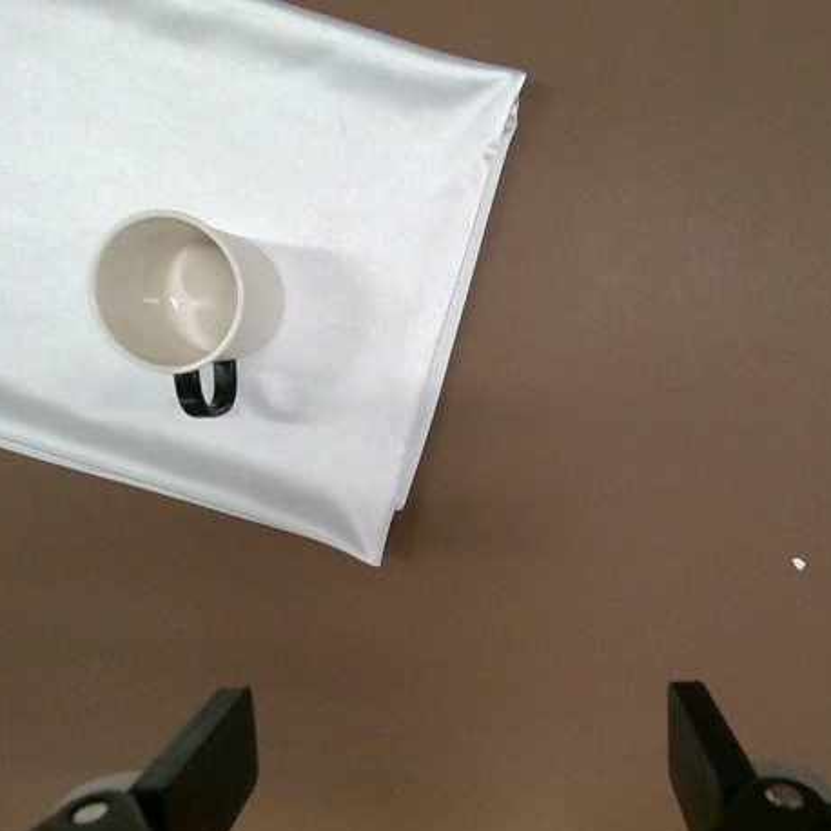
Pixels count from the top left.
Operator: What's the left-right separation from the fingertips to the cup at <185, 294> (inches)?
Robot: 8.5 in to the left
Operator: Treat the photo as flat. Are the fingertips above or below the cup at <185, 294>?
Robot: below
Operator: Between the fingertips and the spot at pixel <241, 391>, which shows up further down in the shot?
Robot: the fingertips
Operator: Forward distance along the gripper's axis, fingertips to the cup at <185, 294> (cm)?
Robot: 34.9 cm
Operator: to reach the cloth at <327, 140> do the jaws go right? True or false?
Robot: false
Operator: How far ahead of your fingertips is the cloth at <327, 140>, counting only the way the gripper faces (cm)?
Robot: 34.1 cm
